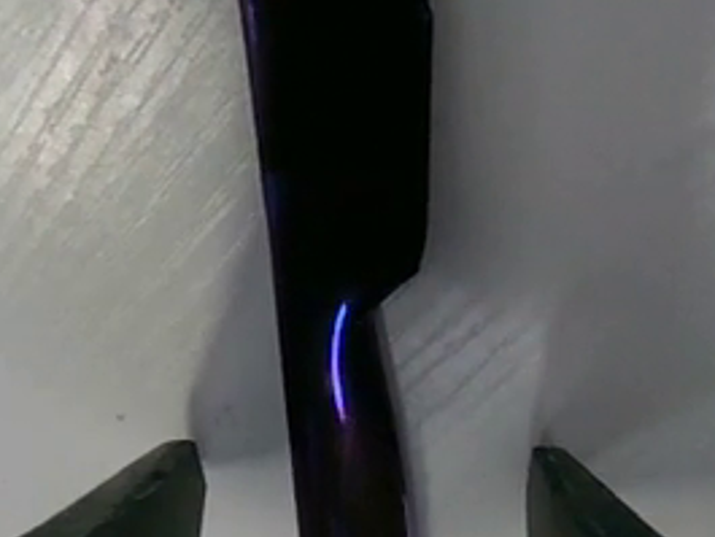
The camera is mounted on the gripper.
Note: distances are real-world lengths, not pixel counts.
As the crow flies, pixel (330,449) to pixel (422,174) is 0.042 meters.
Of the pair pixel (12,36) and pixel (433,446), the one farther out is pixel (433,446).
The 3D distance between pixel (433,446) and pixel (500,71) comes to 0.056 meters.
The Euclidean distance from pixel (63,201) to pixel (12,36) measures 0.021 meters.
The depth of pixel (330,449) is 0.142 meters.
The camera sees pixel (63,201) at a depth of 0.134 meters.
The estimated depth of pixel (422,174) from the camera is 0.121 meters.
